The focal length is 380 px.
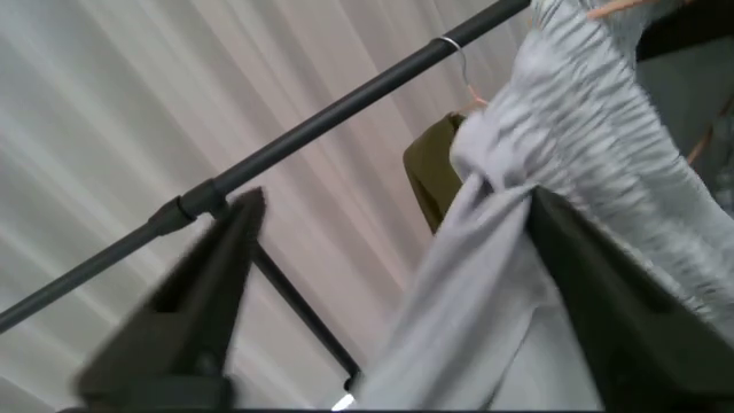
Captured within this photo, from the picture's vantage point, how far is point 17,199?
0.963m

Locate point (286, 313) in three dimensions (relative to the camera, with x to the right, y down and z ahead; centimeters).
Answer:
(-27.6, 35.8, 128.2)

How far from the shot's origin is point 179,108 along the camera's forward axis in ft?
3.203

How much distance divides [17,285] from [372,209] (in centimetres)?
104.4

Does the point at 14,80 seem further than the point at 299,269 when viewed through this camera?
No

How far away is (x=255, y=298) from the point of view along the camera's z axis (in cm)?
124.1

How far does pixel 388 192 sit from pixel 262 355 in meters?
0.760

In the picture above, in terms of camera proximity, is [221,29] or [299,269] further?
[299,269]

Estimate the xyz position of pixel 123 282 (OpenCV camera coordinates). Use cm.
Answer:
(-73.8, 22.0, 111.4)

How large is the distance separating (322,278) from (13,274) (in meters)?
0.880

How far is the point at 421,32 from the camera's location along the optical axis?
1000mm

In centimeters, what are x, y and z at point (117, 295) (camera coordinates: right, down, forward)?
(-76.0, 26.0, 112.0)

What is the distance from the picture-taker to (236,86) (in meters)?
0.984

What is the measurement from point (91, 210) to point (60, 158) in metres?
0.154

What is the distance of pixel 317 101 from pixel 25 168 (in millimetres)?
774

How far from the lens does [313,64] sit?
99.9 cm

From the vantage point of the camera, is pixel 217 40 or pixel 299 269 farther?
pixel 299 269

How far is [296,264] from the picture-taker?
1.219m

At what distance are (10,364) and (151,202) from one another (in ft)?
2.152

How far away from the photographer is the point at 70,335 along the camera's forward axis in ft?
3.651

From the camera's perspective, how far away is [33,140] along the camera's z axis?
923 millimetres
